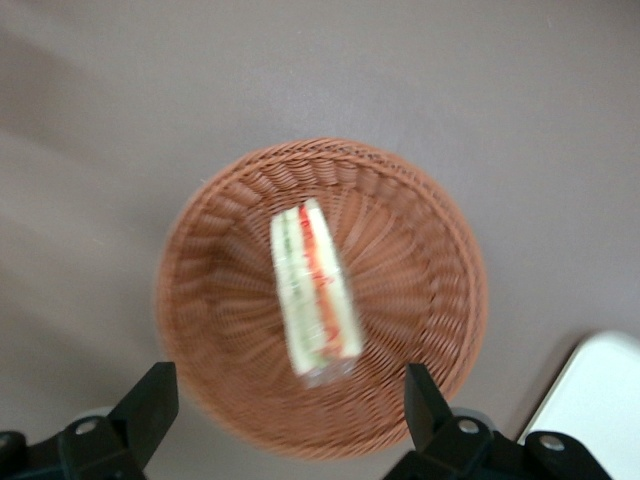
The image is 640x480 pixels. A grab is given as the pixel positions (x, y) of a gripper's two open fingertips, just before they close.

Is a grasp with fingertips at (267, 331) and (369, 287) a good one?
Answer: Yes

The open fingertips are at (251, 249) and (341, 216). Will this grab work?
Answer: No

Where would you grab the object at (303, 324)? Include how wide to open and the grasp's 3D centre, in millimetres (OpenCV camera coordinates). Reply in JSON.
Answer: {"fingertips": [[274, 317], [361, 295]], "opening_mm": 68, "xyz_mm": [-4, 47, 295]}

